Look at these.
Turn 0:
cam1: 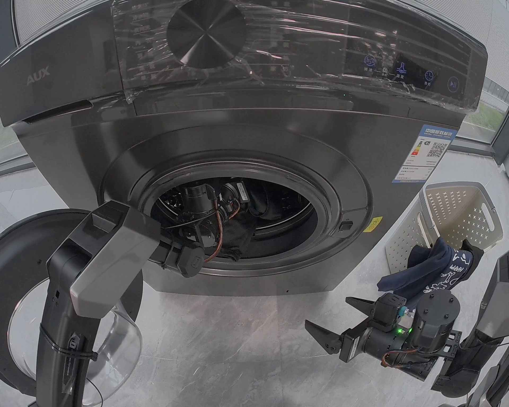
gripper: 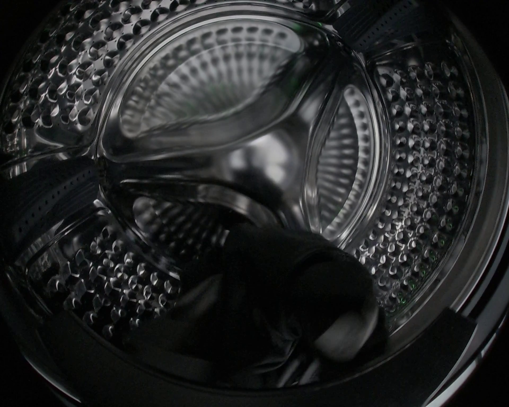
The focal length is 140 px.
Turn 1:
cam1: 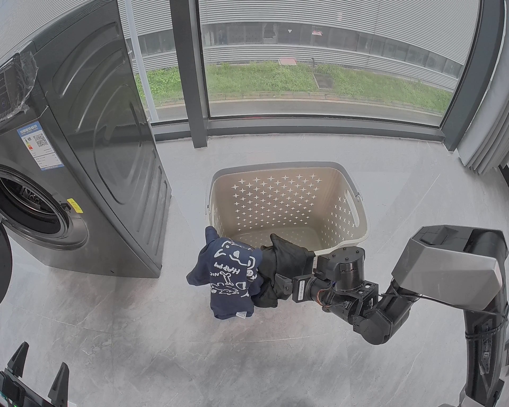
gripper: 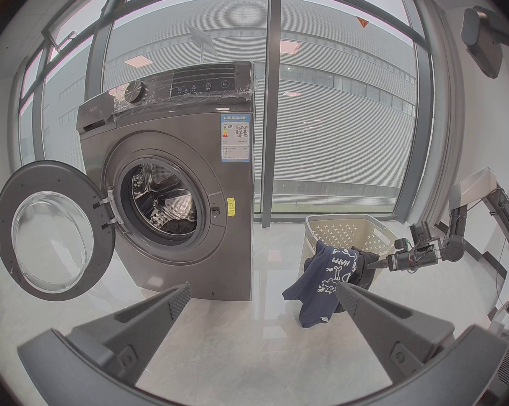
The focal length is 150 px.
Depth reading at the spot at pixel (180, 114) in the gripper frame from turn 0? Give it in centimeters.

13.4

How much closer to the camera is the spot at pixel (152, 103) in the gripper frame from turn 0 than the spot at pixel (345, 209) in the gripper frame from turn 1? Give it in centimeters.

119.3

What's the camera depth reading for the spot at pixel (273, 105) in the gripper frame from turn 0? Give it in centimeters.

13.0

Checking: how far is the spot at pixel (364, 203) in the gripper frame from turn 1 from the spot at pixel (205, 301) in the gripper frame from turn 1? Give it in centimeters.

154.8

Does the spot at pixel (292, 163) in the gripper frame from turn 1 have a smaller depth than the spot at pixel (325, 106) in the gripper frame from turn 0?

No

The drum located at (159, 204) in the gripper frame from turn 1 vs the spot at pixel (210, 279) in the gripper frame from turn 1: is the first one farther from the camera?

Yes

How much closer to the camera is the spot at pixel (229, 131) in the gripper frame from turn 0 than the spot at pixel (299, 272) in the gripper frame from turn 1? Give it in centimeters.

57.2

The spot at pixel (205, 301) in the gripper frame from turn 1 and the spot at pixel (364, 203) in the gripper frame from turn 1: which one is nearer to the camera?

spot at pixel (205, 301) in the gripper frame from turn 1

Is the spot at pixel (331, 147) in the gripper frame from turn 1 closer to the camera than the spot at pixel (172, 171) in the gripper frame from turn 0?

No

